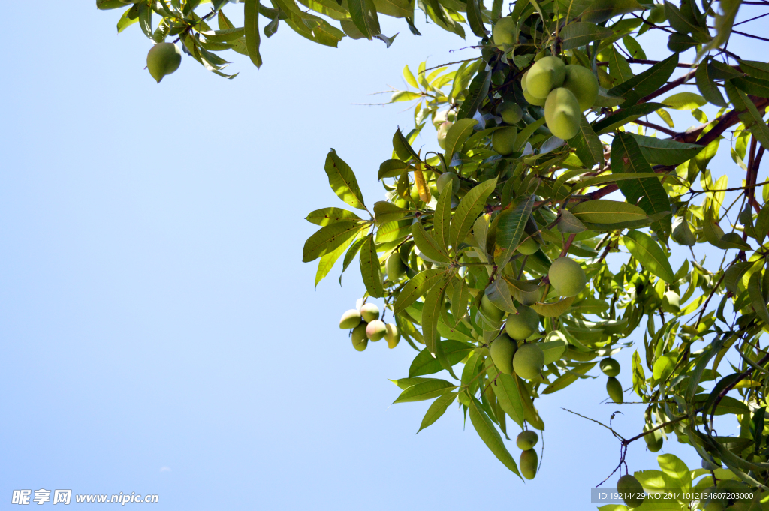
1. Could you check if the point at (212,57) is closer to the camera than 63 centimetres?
nope
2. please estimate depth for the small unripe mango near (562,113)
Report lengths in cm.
87.1 centimetres
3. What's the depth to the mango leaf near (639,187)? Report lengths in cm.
108.8 centimetres
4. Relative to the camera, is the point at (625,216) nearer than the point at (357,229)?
yep
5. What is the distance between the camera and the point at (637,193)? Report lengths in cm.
109.2 centimetres
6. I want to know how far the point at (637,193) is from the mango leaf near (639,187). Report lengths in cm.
1.2 centimetres
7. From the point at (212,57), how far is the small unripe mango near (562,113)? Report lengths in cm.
96.4 centimetres
